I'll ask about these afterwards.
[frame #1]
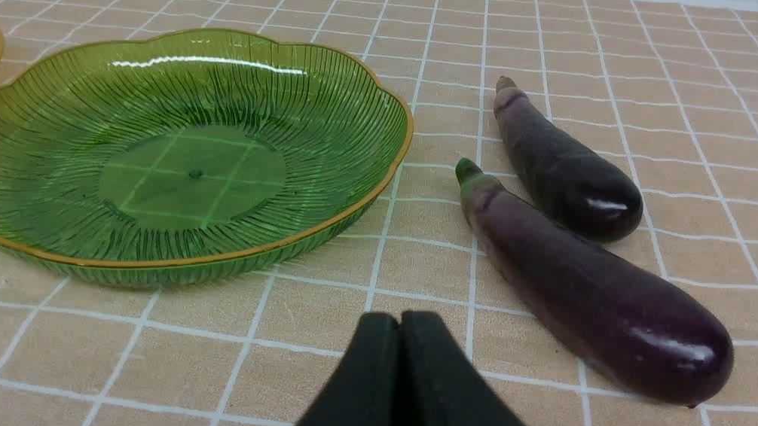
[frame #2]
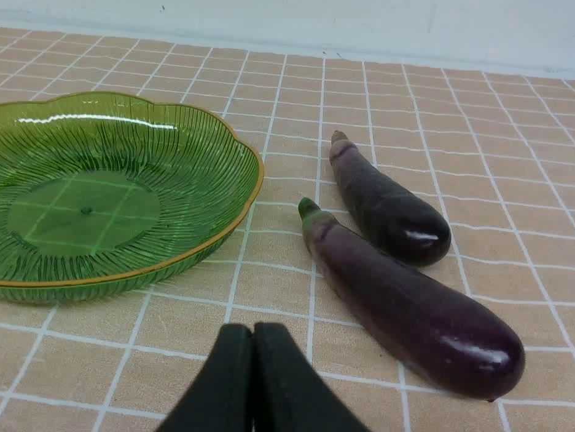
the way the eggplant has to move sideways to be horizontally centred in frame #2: left.
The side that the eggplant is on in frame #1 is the right.
